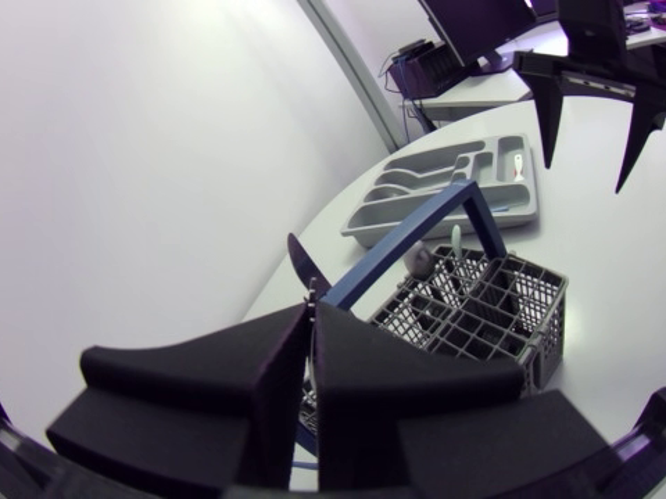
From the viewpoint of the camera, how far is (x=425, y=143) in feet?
2.882

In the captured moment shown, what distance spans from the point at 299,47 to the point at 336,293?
1.168m

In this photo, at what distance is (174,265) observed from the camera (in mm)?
572

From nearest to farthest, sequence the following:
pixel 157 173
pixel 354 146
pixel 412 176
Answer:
pixel 157 173
pixel 412 176
pixel 354 146

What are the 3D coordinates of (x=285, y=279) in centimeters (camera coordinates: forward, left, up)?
(69.9, 10.7, -6.8)

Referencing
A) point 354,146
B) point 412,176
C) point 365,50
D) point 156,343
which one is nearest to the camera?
point 156,343

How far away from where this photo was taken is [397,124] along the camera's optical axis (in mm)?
940

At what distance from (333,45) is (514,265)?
0.853 metres

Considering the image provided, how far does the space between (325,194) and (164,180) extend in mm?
539

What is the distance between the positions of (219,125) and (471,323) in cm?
71.7

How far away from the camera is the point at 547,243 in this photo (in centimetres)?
36.8

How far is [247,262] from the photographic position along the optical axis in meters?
0.721

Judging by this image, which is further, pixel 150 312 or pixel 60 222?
pixel 150 312

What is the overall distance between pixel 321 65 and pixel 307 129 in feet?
1.224

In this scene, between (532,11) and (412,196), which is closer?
(412,196)

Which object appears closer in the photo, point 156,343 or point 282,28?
point 156,343

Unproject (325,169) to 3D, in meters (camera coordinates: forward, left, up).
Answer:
(1.025, 0.025, 0.266)

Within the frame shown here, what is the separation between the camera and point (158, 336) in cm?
51.6

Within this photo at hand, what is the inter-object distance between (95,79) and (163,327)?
0.533 metres

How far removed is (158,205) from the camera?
1.831 ft

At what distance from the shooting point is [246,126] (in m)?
0.772

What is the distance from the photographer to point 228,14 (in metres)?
0.754

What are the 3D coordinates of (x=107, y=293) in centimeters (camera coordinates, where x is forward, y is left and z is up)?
(44.8, 39.5, -8.5)
